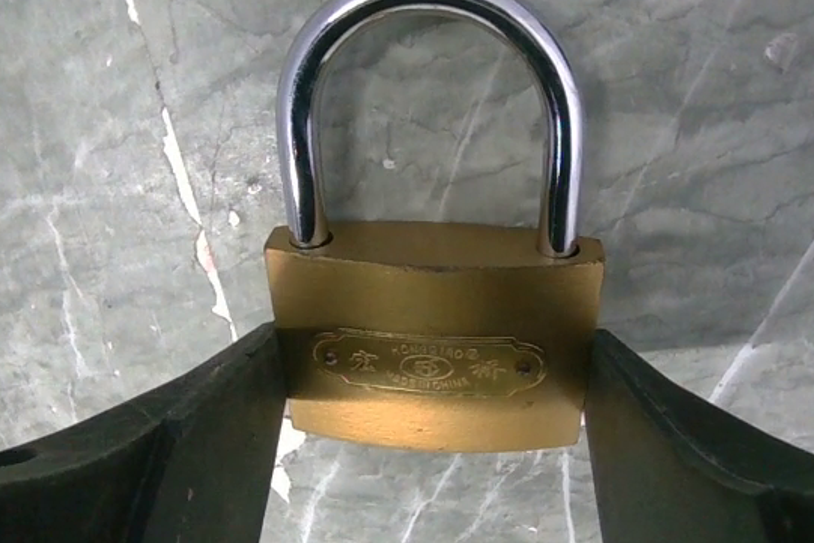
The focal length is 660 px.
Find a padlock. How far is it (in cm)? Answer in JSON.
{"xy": [434, 313], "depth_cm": 12.8}
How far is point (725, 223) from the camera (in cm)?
13.4
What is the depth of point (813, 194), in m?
0.129
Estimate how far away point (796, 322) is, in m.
0.146
